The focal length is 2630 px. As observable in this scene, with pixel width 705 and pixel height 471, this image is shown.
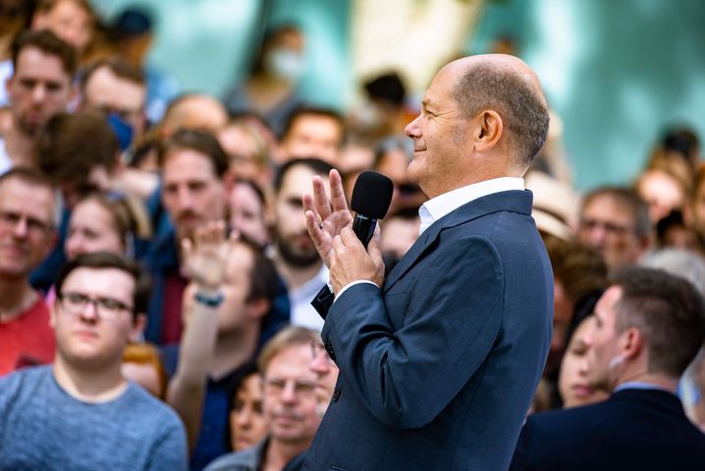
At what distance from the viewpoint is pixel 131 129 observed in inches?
574

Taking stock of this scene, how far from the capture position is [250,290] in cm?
1145

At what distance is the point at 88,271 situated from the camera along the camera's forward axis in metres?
9.53

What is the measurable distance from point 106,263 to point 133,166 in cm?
539

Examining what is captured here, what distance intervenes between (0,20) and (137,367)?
6891 mm

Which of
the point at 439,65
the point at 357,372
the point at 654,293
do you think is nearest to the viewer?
the point at 357,372

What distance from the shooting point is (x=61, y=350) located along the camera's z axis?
915 cm

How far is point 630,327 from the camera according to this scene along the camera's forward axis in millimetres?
8555

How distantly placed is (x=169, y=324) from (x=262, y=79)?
8.91 metres

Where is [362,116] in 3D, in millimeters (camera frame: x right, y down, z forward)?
(72, -835, 18480)

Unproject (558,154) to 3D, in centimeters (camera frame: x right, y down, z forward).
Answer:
(137, -54, 1747)

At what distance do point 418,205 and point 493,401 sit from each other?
772cm

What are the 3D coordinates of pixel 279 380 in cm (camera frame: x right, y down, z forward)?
(-27, 53, 963)

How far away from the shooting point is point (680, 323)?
8.48 meters

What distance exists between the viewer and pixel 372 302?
236 inches

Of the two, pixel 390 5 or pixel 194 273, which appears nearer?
pixel 194 273

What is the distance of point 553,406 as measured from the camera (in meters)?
10.7

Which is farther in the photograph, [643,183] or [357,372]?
[643,183]

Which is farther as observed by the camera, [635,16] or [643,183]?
[635,16]

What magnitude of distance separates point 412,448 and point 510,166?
751 mm

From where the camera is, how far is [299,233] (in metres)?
12.8

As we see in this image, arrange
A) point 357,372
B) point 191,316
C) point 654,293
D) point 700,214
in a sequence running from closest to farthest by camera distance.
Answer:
point 357,372 < point 654,293 < point 191,316 < point 700,214

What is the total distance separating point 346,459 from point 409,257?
0.50 meters
